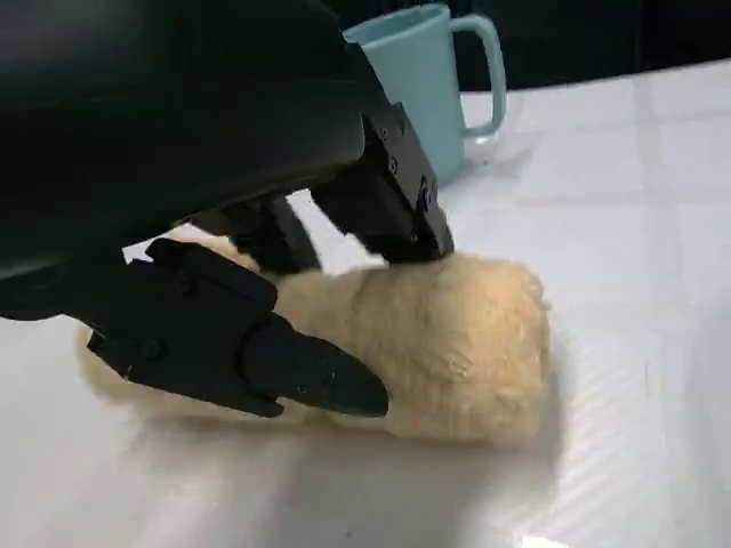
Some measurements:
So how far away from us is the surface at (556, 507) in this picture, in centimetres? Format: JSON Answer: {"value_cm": 13.0}
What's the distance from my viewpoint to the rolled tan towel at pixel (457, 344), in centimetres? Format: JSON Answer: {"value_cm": 12.5}
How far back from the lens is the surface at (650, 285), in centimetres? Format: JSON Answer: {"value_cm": 18.5}
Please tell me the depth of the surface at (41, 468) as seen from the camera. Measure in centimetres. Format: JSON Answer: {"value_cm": 20.8}
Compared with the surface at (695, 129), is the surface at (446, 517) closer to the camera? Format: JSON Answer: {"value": true}
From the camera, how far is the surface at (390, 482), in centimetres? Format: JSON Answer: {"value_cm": 15.2}
